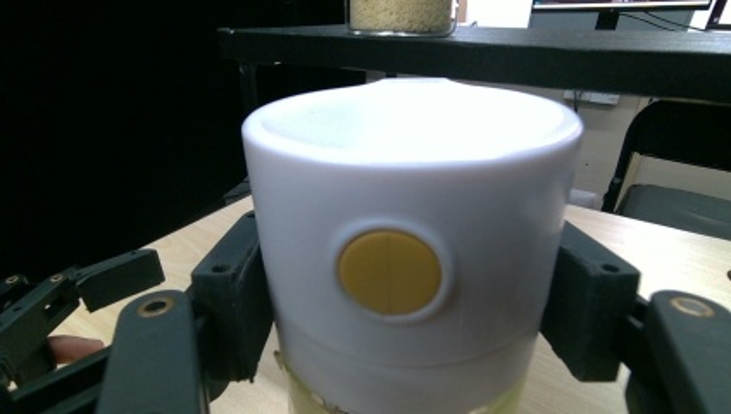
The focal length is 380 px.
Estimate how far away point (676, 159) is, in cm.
75.9
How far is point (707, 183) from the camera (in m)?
1.151
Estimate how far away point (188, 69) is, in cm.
118.8
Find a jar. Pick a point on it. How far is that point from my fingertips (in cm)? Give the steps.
Where the fingertips would meet: at (394, 227), depth ≈ 11.2 cm
Jar: at (380, 18), depth ≈ 17.9 cm
Ahead = object depth - fingertip depth = 17.9 - 11.2 = 6.7 cm
Right of the fingertips ≈ -0.1 cm
Down from the fingertips ≈ -9.6 cm
Straight-line distance = sqrt(ahead^2 + right^2 + down^2) = sqrt(6.7^2 + (-0.1)^2 + (-9.6)^2) = 11.7 cm
